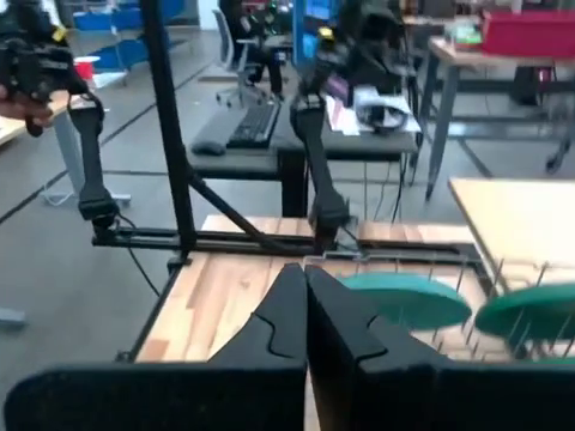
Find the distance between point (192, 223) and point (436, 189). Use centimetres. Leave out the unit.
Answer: 236.4
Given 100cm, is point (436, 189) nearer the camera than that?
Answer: No
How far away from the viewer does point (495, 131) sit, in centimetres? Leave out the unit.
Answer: 312.2
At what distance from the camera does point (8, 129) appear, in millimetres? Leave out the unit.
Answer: 1724
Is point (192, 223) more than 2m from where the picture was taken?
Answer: No
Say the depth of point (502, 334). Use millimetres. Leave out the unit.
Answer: 693
